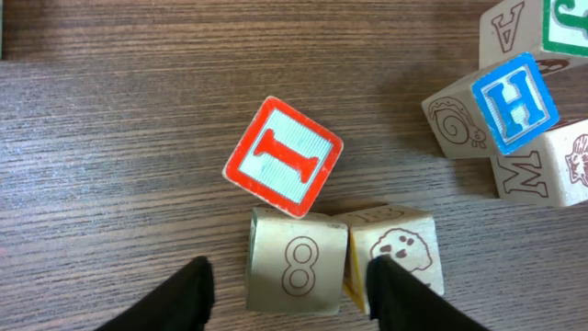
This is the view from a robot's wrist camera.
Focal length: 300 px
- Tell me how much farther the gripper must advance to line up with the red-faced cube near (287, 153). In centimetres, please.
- The red-faced cube near (287, 153) is 1.6 cm ahead.
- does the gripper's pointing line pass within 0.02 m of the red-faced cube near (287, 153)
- No
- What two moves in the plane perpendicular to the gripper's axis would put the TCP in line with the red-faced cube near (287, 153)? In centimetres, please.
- You'd move 0.2 cm to the left and 3.4 cm up.
